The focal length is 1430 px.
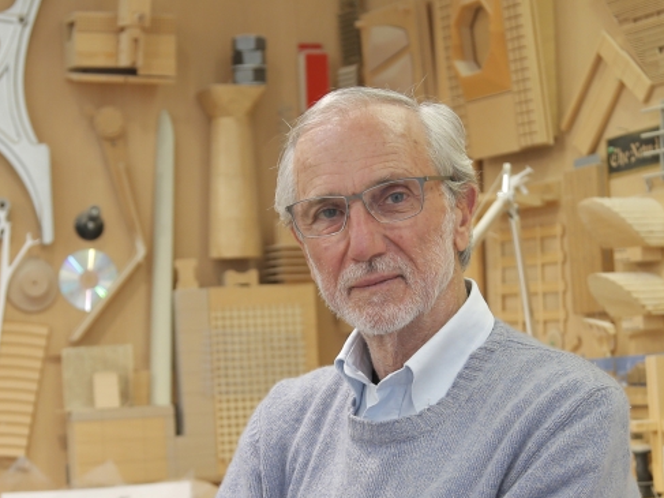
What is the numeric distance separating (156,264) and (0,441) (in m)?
0.76

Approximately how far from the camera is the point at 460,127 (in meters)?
1.92

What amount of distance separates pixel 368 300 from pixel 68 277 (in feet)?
9.65

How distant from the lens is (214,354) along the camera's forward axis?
461cm

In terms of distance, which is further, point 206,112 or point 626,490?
point 206,112

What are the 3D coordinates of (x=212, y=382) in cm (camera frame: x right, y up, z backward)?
(-39, -43, -460)

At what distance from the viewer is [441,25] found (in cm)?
436

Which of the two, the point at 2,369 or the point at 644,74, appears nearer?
the point at 644,74

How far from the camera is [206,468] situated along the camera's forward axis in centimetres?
454

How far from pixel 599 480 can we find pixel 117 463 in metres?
3.06

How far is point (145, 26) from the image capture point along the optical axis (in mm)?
4609

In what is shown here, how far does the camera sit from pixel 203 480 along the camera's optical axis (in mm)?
4569

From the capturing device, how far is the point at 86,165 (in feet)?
15.4

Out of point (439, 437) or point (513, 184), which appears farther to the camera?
point (513, 184)

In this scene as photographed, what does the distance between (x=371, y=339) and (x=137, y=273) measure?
296 centimetres

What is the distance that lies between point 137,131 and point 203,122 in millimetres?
232

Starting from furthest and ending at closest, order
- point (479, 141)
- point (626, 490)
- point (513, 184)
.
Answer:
point (479, 141) > point (513, 184) > point (626, 490)

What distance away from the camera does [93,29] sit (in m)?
4.58

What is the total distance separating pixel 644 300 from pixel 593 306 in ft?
1.01

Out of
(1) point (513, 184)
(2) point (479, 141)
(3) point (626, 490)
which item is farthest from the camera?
(2) point (479, 141)

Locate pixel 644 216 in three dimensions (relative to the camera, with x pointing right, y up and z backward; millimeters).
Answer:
(770, 80, -3625)

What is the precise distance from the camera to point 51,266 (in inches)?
181

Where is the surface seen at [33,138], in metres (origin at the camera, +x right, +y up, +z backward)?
(-0.96, 0.36, -4.58)
